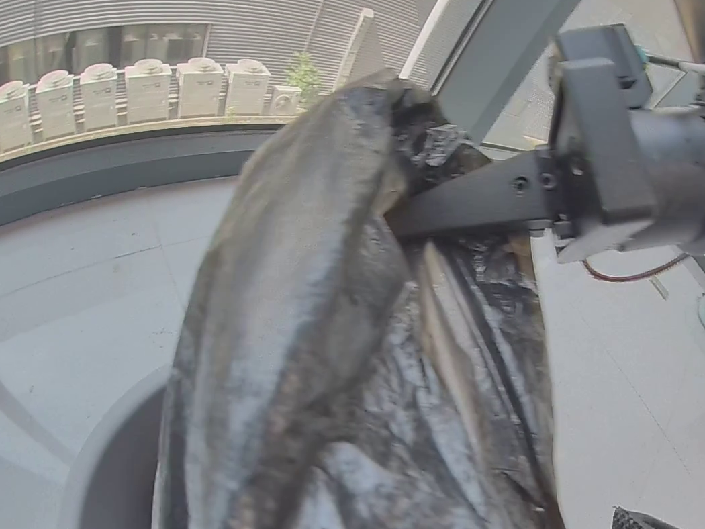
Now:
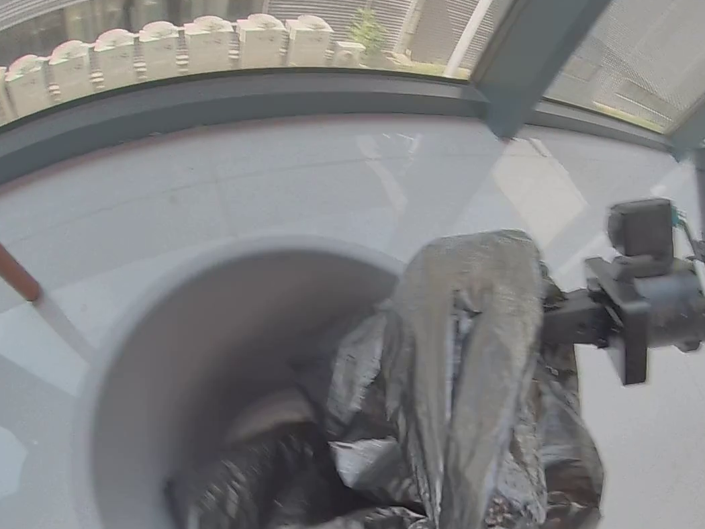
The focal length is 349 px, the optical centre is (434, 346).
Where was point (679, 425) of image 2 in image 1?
[634, 444]
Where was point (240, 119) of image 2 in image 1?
[181, 178]
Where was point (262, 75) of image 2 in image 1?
[202, 132]
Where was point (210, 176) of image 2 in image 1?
[154, 242]
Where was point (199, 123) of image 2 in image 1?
[141, 184]
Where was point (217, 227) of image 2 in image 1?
[165, 297]
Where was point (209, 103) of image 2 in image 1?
[150, 163]
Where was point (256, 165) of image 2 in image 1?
[201, 228]
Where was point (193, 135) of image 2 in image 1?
[135, 198]
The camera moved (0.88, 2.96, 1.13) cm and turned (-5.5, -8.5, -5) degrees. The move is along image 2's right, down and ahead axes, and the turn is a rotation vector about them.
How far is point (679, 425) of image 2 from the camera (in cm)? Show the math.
Same point in image 1: (634, 444)
Lens distortion: too large to triangulate
Depth by eye ≈ 63.7 cm
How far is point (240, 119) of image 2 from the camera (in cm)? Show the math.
Same point in image 1: (181, 178)
Lens distortion: too large to triangulate
Depth by eye ≈ 49.2 cm
